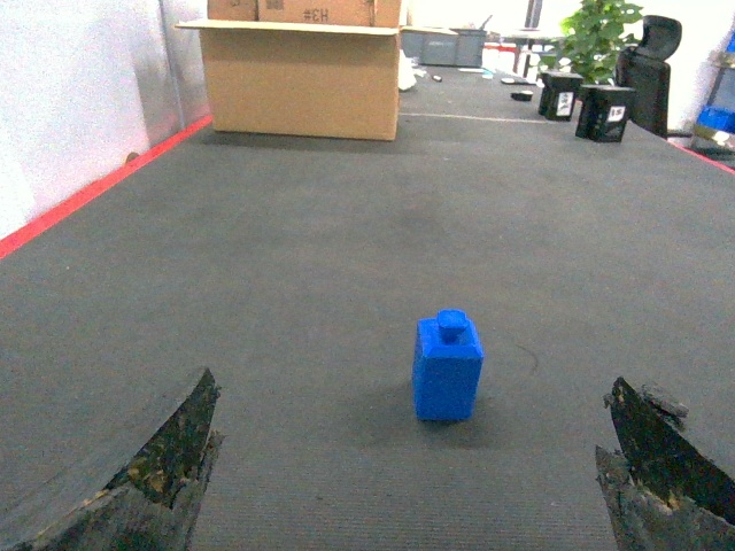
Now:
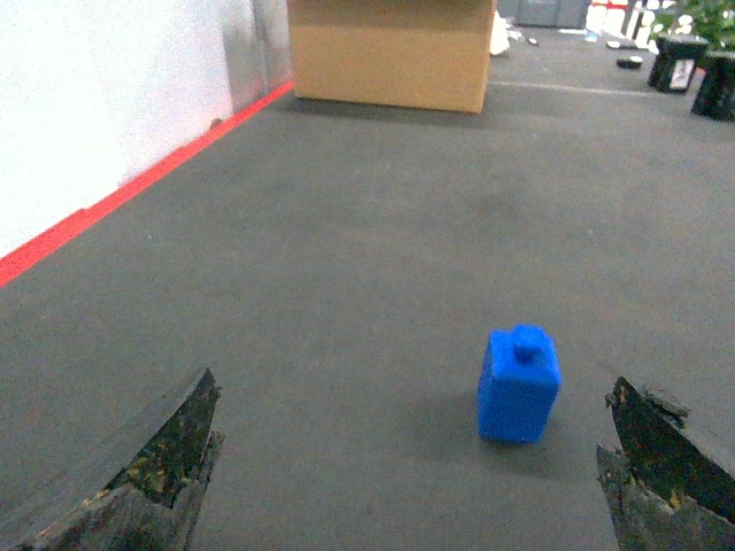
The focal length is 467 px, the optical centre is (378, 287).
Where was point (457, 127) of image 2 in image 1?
[374, 154]
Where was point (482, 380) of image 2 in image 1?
[415, 365]
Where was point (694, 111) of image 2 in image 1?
[577, 135]
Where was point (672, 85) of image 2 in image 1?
[558, 113]
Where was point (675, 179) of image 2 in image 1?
[569, 190]
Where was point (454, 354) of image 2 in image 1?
[387, 350]
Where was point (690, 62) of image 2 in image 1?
[571, 94]
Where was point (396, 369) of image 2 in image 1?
[334, 369]
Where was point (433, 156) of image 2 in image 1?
[353, 180]
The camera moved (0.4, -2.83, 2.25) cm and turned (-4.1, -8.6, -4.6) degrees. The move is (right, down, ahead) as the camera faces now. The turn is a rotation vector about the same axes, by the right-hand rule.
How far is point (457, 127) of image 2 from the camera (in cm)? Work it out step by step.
Same point in image 1: (374, 154)
Lens distortion: small
With the camera's turn undone = (374, 154) rotated by (4.1, 8.6, 4.6) degrees = (458, 118)
Parallax in y = 118 - 127 = -9 px, too small to triangulate
Depth by eye ~ 98.2 cm
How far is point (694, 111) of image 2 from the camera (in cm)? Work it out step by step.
Same point in image 1: (577, 135)
Lens distortion: small
With the camera's turn undone = (577, 135) rotated by (4.1, 8.6, 4.6) degrees = (688, 104)
Parallax in y = 104 - 111 = -7 px, too small to triangulate
Depth by eye ~ 113.4 cm
